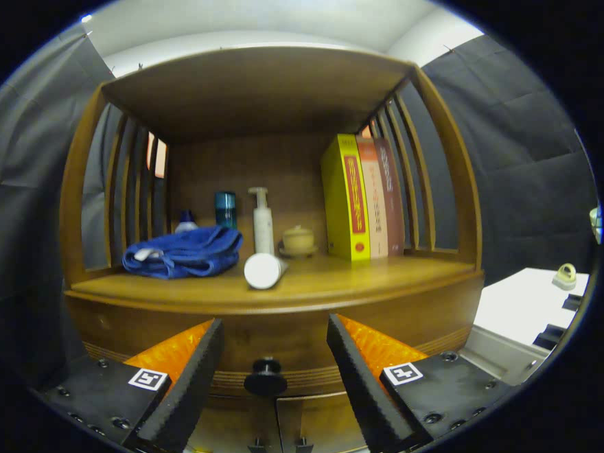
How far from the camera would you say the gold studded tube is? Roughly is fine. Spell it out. gold studded tube not found
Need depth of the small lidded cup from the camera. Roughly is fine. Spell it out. fifty-one centimetres
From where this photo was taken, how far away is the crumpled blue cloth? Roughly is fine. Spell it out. thirty centimetres
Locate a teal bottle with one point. (226, 208)
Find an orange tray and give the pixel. not in view
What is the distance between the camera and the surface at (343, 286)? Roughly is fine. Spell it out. twenty-four centimetres
